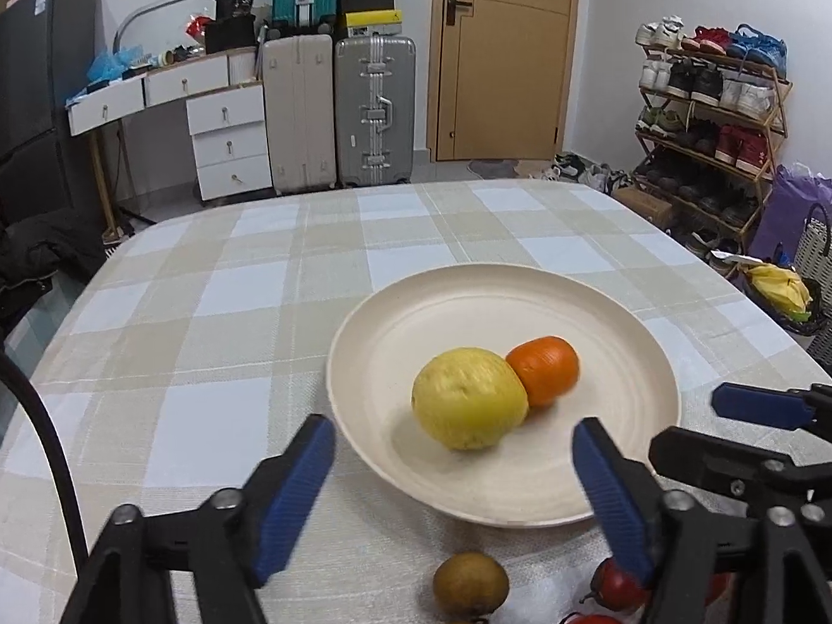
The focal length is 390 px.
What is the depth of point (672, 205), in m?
1.57
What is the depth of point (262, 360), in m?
0.26
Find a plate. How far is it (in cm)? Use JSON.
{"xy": [520, 483], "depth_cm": 19.4}
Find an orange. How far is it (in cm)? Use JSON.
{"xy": [545, 363], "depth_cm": 21.7}
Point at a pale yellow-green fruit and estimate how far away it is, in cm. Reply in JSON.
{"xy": [468, 398], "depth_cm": 18.2}
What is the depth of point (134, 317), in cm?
28.6
